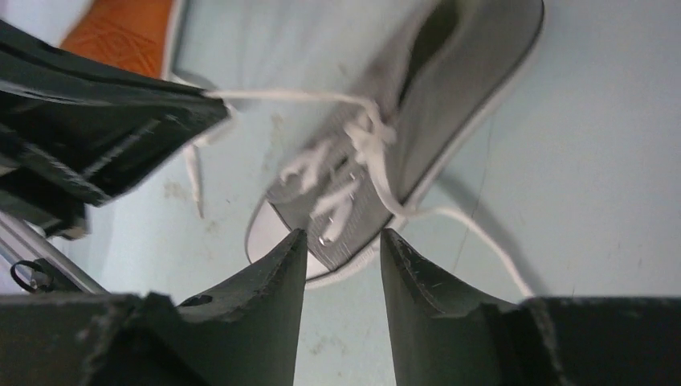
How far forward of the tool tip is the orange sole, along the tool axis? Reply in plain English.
Along where the gripper points, the separation between its tips and the orange sole is 212mm.

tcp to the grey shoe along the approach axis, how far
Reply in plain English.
The forward offset of the grey shoe from the gripper's fingertips along the tool axis is 88mm.

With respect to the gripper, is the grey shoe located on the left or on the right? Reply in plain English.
Relative to the gripper, the grey shoe is on the right.

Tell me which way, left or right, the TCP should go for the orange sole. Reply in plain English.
To grasp the orange sole, the jaws have to slide left.

